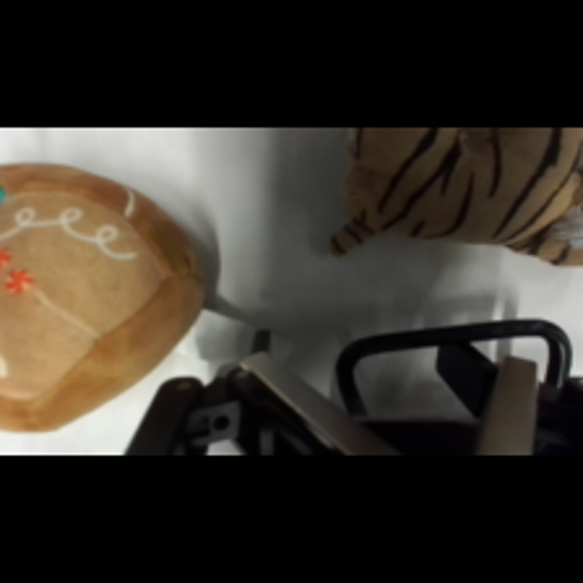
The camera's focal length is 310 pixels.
Query: How far into the scene is the surface at (x=337, y=391), counting from the camera, in cm?
Result: 18.0 centimeters, roughly.
Query: Depth of the surface at (x=469, y=214) from the viewer, in cm?
Result: Somewhere near 11.5 centimeters.
Query: Which object, the surface at (x=415, y=292) or the surface at (x=157, y=282), has more distance to the camera?
Result: That's the surface at (x=415, y=292).
Query: Depth reading at the surface at (x=162, y=402), in cm?
Result: Somewhere near 9.2 centimeters.
Query: distance from camera to the surface at (x=373, y=324), in cm?
Result: About 17.4 centimeters from the camera.
Query: Could you tell me how far apart the surface at (x=373, y=324) and the surface at (x=469, y=214) really are, in cm?
Result: Around 7.7 centimeters, point to point.
Query: Estimate, in the real 3D scene, the distance from the surface at (x=415, y=292) to the surface at (x=162, y=402). Answer in cm.
Result: Looks like 13.5 centimeters.
Query: Range to the surface at (x=258, y=199), in cm?
Result: Around 16.1 centimeters.
